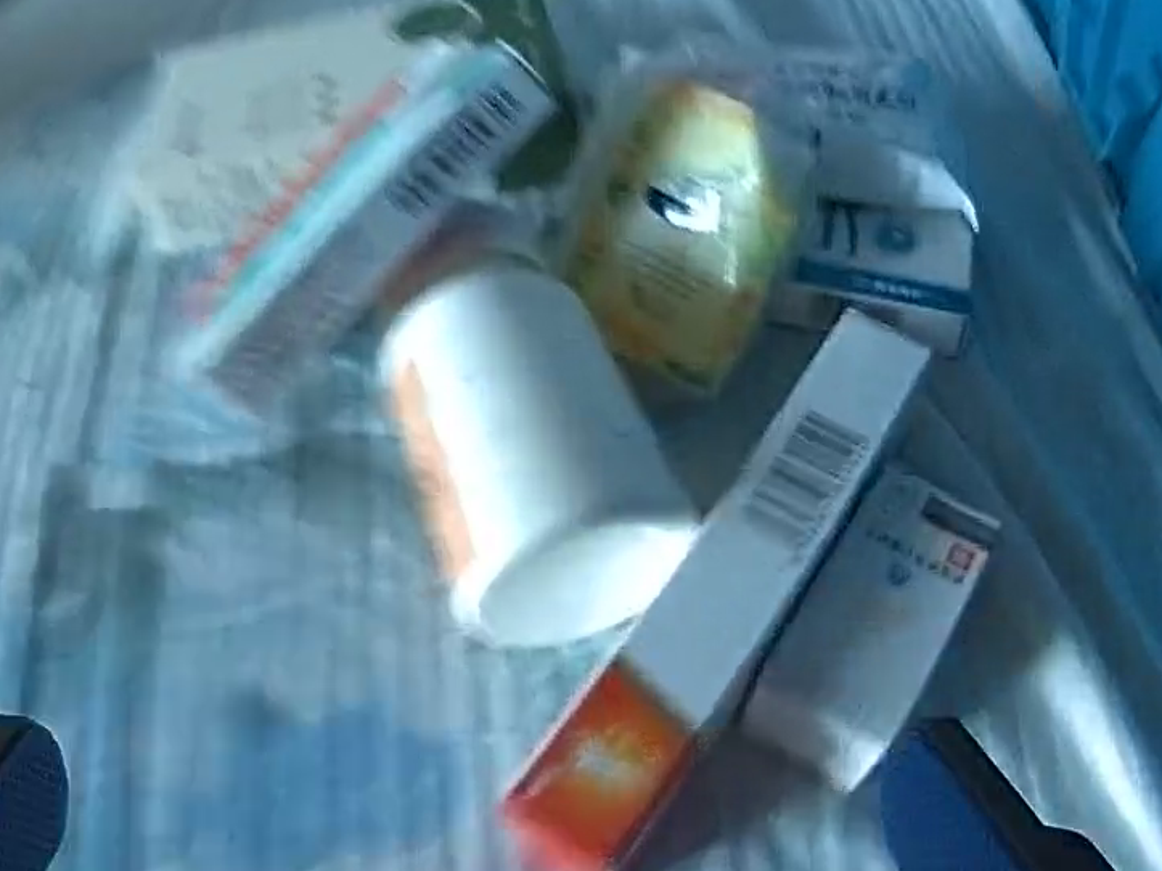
Input: Horizontal direction for moving the orange-ended box at x=606, y=770 to the white carton at x=865, y=640? (left/right)
Output: Right.
Input: Relative to the white carton at x=865, y=640, tell me if the white cylinder is right or left in the image.
Output: Left.
Input: Is the orange-ended box at x=606, y=770 over 4cm wide? Return a boolean.
Output: False
Input: In the image, to move the orange-ended box at x=606, y=770 to the white cylinder, is the direction down or up?
Output: Up.
